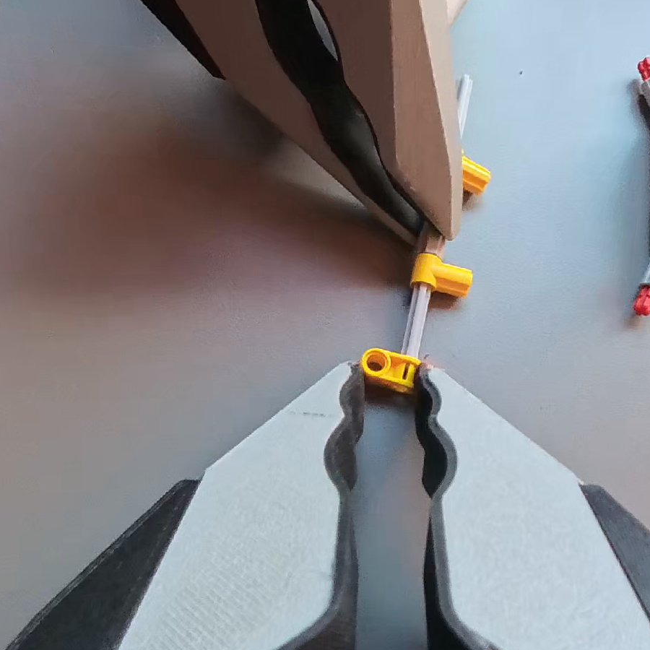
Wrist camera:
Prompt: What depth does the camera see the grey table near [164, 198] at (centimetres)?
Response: Approximately 18.1 centimetres

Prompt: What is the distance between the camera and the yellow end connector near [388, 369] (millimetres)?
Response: Approximately 149 millimetres

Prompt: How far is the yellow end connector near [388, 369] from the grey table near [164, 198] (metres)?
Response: Approximately 0.083 metres

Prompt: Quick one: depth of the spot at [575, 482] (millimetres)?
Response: Approximately 88 millimetres

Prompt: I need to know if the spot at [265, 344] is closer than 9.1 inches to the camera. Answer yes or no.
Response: Yes

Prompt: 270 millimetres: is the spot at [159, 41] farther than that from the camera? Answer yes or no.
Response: No

